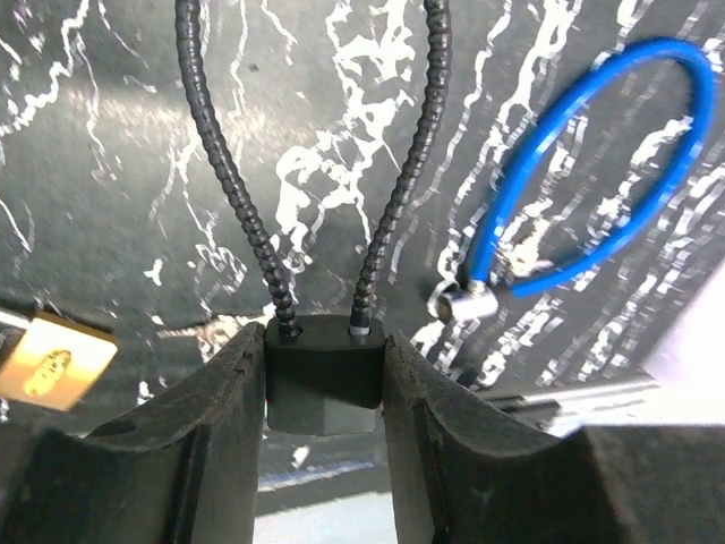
[request] Need to know how much deeper the spot at pixel <463, 383> is than the spot at pixel <654, 139>. Tell me briefly.
[reply] Just about 9.0 centimeters.
[request] At what distance from the camera does the spot at pixel <548, 215> appear? Tell me briefly.
[reply] It's 38.8 centimeters away.
[request] How far off is the spot at pixel <411, 62> from whoever took this picture? Tell me briefly.
[reply] Depth: 26.4 centimeters.
[request] Depth of the spot at pixel <31, 365> from the viewer? Tell me briefly.
[reply] Roughly 24.9 centimeters.
